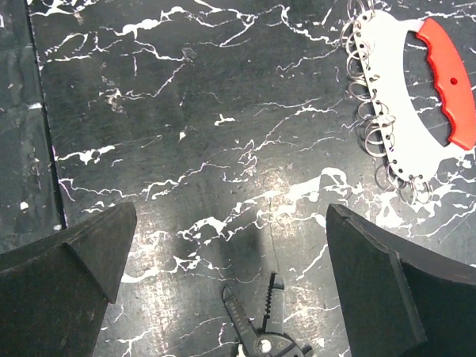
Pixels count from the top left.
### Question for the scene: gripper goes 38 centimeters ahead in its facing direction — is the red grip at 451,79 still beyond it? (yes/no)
no

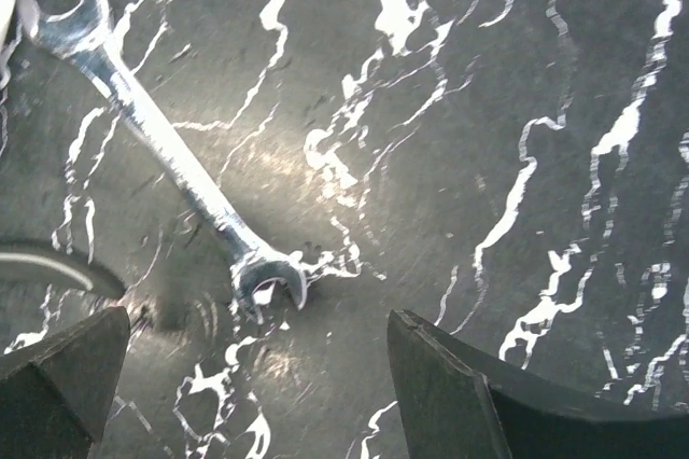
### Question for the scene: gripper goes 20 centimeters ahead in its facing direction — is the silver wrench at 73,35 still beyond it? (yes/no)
no

